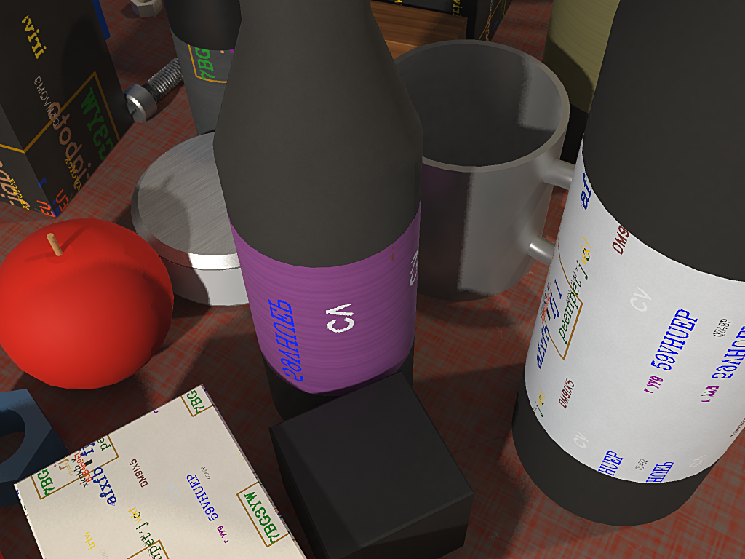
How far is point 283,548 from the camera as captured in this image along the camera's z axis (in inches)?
9.20

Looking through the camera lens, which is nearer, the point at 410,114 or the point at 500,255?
the point at 410,114

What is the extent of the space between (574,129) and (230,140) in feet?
0.74

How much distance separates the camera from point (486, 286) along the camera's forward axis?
14.03 inches

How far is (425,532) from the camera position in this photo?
0.26m

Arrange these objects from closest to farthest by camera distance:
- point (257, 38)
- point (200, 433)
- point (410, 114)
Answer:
1. point (257, 38)
2. point (410, 114)
3. point (200, 433)

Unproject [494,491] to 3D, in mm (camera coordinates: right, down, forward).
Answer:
(47, 81, 308)

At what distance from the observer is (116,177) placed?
41.4 cm

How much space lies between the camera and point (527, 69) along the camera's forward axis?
340 millimetres

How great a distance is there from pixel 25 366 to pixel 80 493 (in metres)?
0.08

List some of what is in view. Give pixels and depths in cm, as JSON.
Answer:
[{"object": "cube", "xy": [373, 476], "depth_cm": 25.9}, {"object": "mug", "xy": [481, 128], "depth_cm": 38.0}]

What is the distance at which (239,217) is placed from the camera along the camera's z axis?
0.23m

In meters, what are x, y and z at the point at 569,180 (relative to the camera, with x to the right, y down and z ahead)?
(0.076, -0.038, 0.310)

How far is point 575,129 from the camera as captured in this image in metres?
0.39

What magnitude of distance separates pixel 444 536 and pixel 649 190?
0.15m

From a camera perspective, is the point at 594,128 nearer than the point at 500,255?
Yes

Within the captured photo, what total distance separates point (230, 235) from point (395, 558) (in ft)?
0.49

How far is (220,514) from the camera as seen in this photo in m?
0.24
